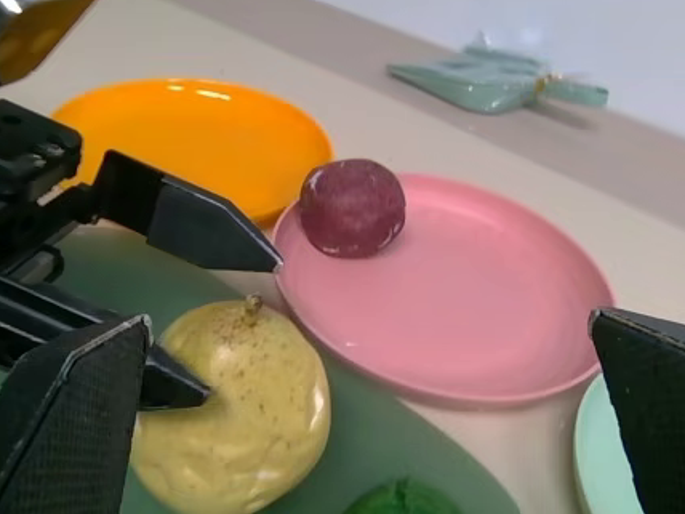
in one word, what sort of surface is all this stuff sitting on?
table
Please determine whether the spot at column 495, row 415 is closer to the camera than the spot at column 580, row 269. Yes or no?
yes
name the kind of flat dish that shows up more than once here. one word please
plates
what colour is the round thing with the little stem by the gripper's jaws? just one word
yellow
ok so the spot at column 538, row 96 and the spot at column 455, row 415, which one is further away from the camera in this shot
spot at column 538, row 96
